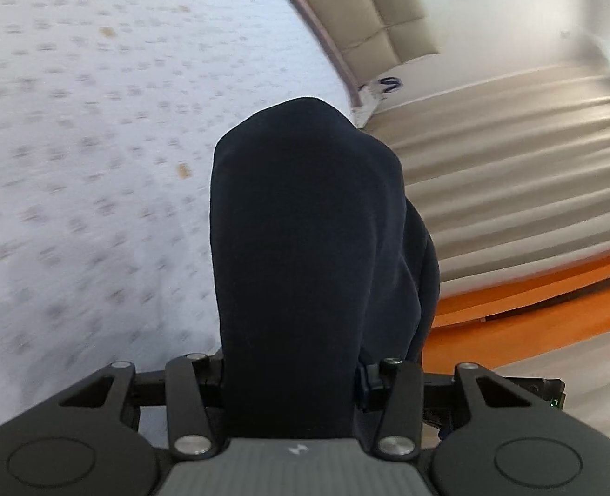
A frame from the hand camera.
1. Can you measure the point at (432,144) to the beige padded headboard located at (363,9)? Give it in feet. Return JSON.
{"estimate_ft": 3.1}
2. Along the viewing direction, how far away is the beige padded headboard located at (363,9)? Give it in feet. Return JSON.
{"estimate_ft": 4.7}
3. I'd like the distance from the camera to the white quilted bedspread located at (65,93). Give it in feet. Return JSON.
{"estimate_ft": 0.8}
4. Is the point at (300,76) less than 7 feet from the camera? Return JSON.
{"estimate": true}
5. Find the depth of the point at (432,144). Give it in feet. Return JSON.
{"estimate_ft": 6.7}
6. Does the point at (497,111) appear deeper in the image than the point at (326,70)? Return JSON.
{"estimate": true}
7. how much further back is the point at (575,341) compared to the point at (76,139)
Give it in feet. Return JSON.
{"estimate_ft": 3.6}
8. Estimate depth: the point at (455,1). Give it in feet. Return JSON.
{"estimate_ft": 5.1}
